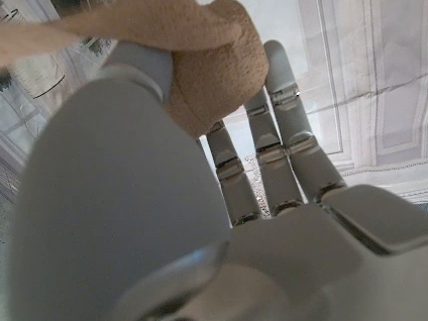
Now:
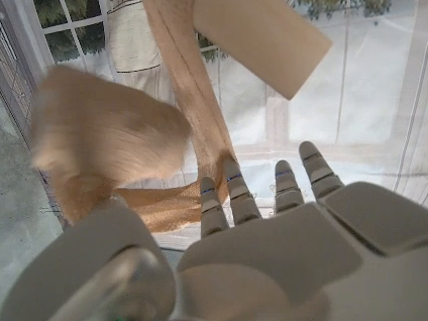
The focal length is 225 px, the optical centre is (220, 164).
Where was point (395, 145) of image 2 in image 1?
[318, 74]
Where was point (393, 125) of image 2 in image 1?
[307, 52]
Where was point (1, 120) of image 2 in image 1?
out of view
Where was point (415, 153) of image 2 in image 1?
[344, 75]
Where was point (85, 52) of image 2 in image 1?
[1, 89]
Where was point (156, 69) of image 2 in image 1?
[64, 80]
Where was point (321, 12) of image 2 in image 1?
out of view
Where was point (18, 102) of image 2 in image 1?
out of view
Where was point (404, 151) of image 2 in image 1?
[331, 77]
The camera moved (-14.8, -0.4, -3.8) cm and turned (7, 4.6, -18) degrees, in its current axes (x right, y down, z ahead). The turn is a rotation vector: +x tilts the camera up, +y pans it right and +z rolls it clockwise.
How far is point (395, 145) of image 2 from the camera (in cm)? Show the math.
In image 1: (318, 74)
Lens distortion: small, but non-square pixels can throw off triangulation
Depth ≈ 35.4 cm
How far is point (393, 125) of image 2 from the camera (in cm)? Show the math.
In image 1: (307, 52)
Lens distortion: small, but non-square pixels can throw off triangulation
Depth ≈ 34.3 cm
